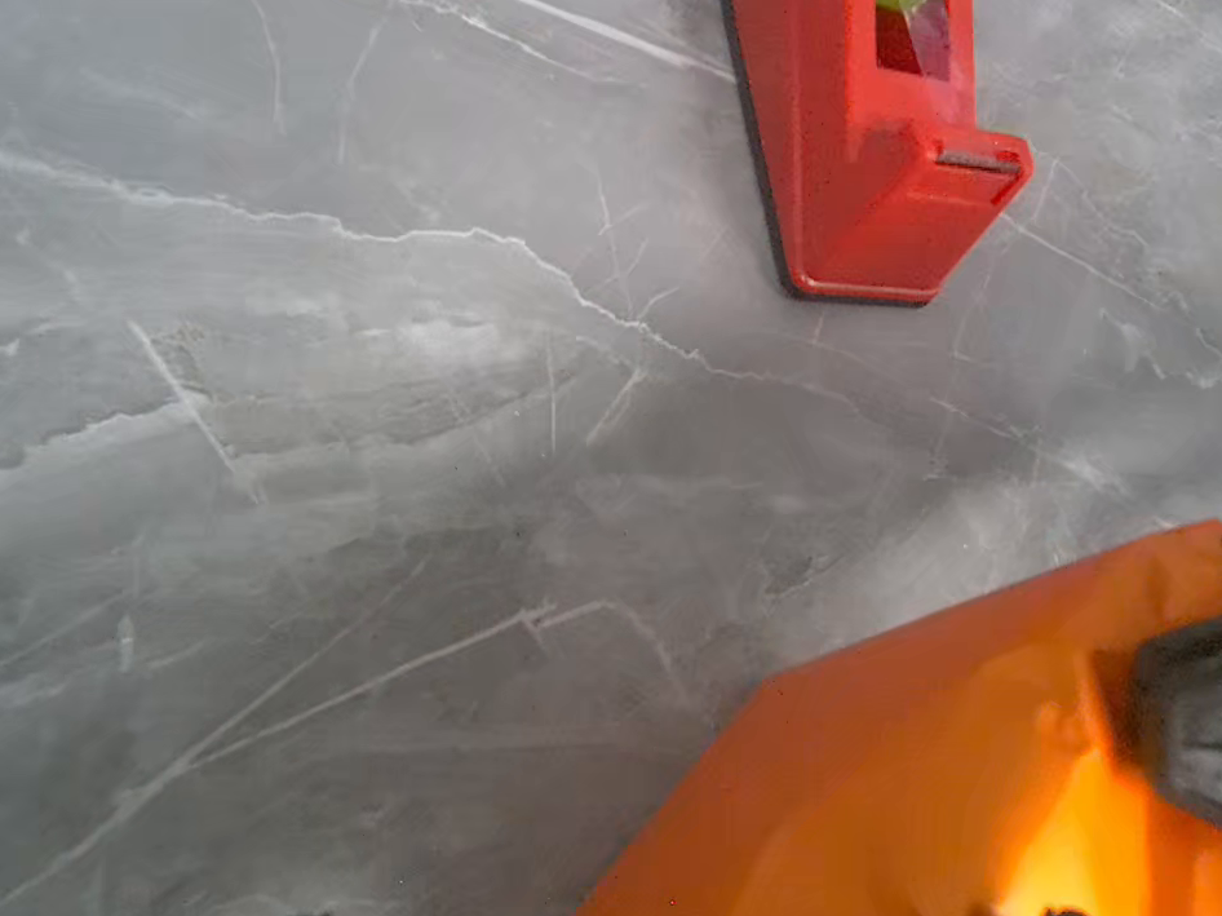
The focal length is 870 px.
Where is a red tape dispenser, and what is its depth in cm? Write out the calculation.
Position in the image: (884, 66)
Edge pixels: (733, 60), (970, 9)
Apparent size = √((970 - 733)² + (60 - 9)²) = 242 px
Real size ≈ 7.9 cm
Distance = focal length × real size / apparent size = 870 × 7.9 / 242 = 28.4 cm
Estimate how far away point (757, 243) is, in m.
0.29
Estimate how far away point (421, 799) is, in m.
0.20
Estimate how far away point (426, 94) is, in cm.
26.1
